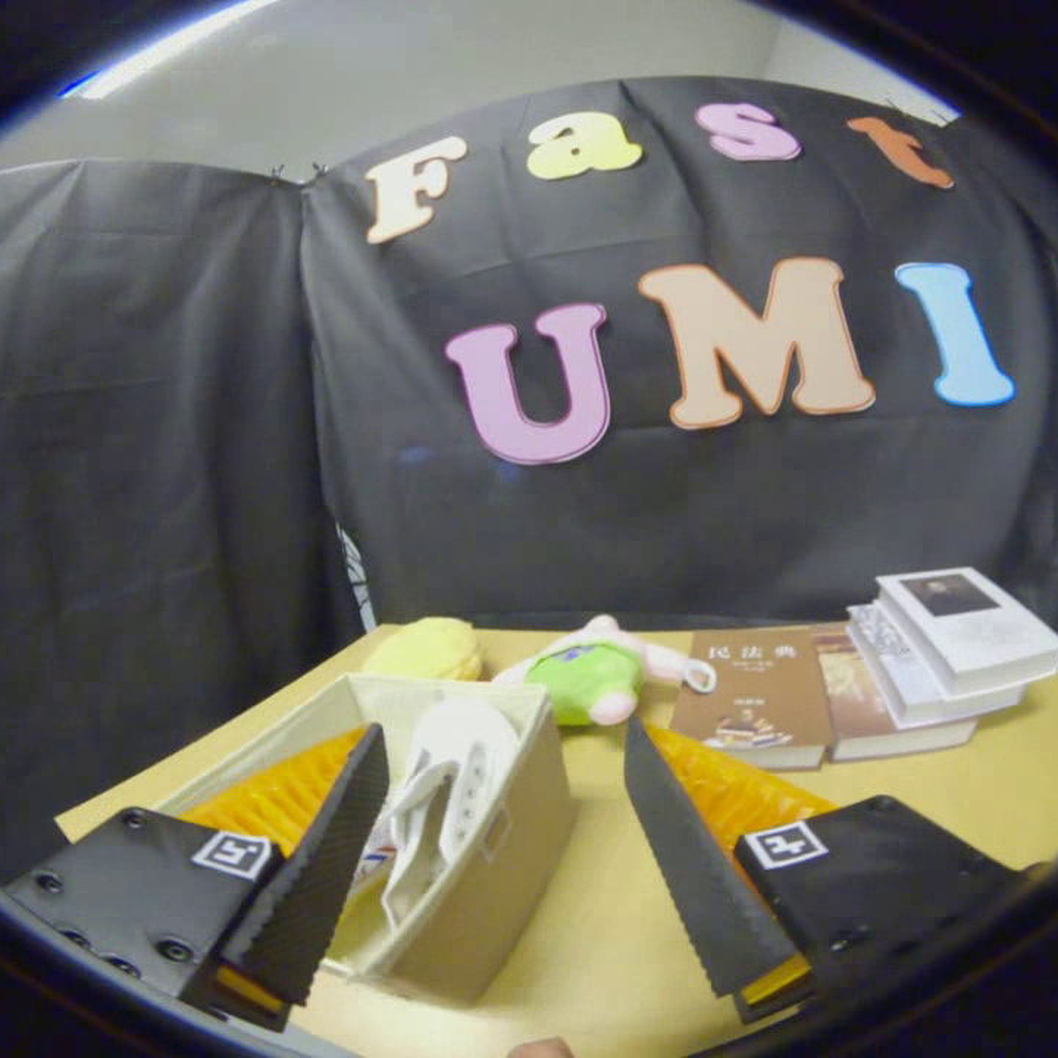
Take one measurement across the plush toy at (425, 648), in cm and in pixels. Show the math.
Physical span ≈ 13.1 cm
Edge pixels: (376, 648), (478, 648)
Span in pixels = 478 − 376 = 102 px
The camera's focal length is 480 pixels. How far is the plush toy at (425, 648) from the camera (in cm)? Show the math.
Distance = focal length × physical span ÷ span in pixels = 480 × 13.1 ÷ 102 = 61.6 cm
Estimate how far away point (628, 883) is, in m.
0.277
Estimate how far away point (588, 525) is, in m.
0.849
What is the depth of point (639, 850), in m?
0.312
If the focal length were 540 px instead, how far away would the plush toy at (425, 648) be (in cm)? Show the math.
Distance = focal length × physical span ÷ span in pixels = 540 × 13.1 ÷ 102 = 69.4 cm
